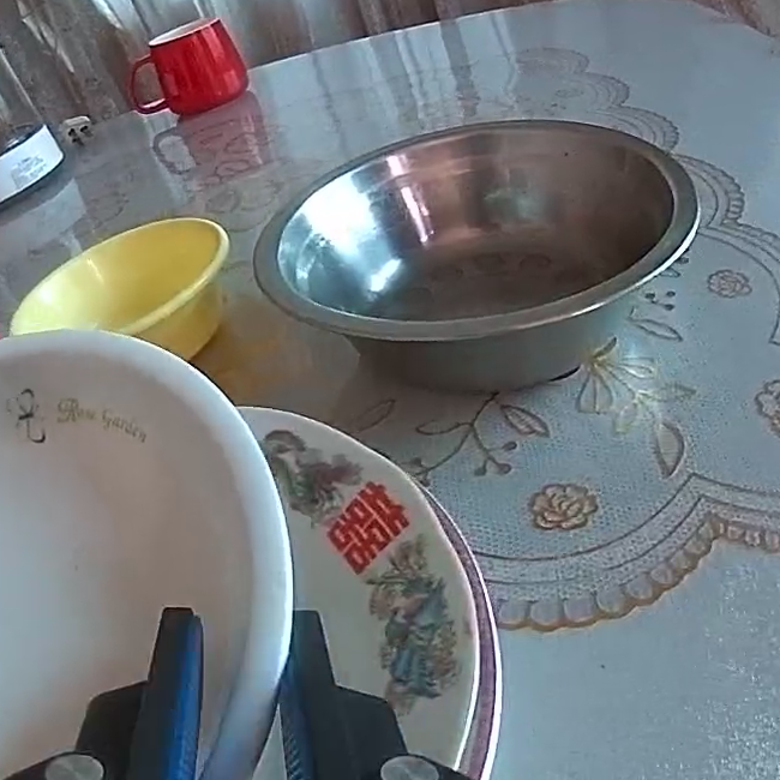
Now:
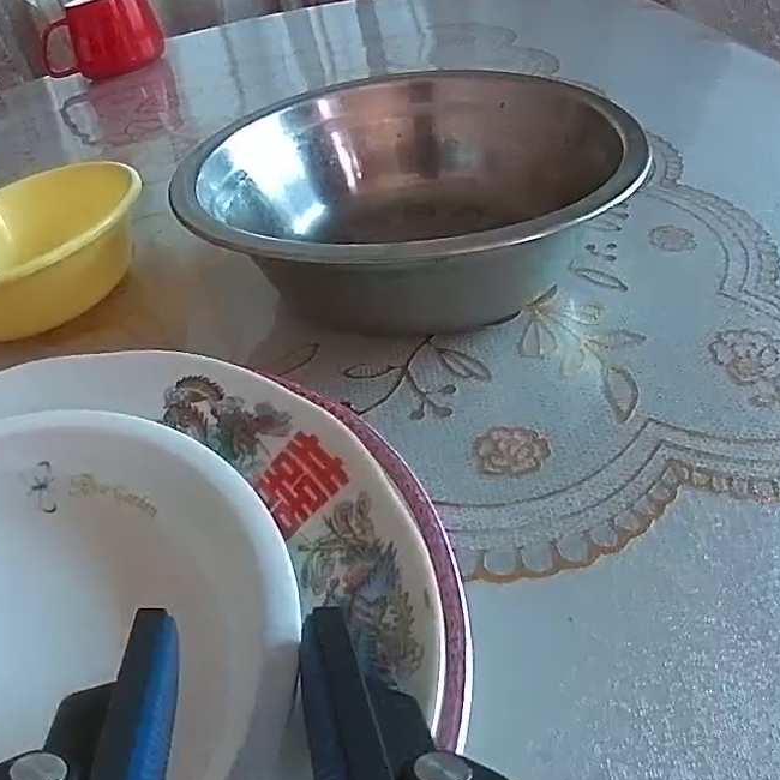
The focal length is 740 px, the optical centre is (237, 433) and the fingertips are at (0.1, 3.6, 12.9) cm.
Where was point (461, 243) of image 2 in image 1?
[518, 318]
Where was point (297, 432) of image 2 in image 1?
[367, 481]
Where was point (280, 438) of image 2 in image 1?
[353, 486]
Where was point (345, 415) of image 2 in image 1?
[413, 471]
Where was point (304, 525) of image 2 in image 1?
[372, 562]
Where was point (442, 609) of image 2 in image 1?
[478, 637]
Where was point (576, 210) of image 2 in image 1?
[628, 277]
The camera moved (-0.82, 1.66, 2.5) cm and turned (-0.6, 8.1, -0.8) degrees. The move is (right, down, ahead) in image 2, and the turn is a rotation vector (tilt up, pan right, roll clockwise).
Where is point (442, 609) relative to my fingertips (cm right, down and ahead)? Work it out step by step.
Same point in image 1: (478, 637)
Lens distortion: too large to triangulate
Depth ≈ 12.3 cm
Right of the camera ≈ 3.6 cm
Down from the camera ≈ 3.1 cm
Offset = (right, down, depth) - fingertips = (3.6, 3.1, 12.3) - (0.1, 3.6, 12.9) = (3.5, -0.5, -0.6) cm
Between the fingers? maybe
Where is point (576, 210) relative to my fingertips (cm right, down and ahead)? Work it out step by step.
Same point in image 1: (628, 277)
Lens distortion: too large to triangulate
Depth ≈ 18.7 cm
Right of the camera ≈ 9.6 cm
Down from the camera ≈ -6.3 cm
Offset = (right, down, depth) - fingertips = (9.6, -6.3, 18.7) - (0.1, 3.6, 12.9) = (9.5, -9.9, 5.8) cm
Between the fingers? no
